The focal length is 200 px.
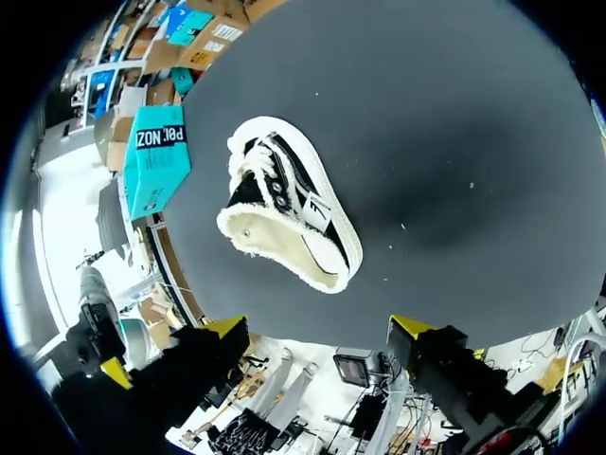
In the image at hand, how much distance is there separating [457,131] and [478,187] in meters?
0.065

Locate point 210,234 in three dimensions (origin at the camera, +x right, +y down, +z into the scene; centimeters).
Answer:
(-25.5, -1.9, 43.4)

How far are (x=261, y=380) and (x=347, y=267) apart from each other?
3.250 metres

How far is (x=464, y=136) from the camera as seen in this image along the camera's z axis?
0.483ft

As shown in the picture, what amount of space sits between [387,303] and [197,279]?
0.593 metres

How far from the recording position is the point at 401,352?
0.080 metres

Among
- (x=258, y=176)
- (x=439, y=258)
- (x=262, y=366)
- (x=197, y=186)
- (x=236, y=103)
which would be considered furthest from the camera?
(x=262, y=366)

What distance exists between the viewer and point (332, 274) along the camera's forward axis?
0.266 m

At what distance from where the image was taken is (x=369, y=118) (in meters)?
0.194

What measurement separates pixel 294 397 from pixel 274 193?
1.841 metres

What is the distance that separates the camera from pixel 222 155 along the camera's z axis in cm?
33.3

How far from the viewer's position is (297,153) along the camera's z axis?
0.220 metres

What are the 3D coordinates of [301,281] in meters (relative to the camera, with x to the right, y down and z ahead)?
(-0.024, 0.064, 0.327)

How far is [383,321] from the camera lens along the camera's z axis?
0.893 ft

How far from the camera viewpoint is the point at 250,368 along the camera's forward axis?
235.7cm

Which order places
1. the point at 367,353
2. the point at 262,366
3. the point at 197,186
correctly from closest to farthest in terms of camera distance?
the point at 197,186
the point at 367,353
the point at 262,366

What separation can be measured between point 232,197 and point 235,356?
0.156 metres

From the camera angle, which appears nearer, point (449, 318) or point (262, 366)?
point (449, 318)

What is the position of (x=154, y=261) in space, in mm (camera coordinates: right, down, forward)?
(-1105, 126, 1031)

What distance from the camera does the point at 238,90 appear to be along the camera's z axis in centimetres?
26.9

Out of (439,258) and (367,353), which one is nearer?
(439,258)

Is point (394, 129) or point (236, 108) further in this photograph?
point (236, 108)

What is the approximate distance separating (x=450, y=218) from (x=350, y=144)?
0.475 feet
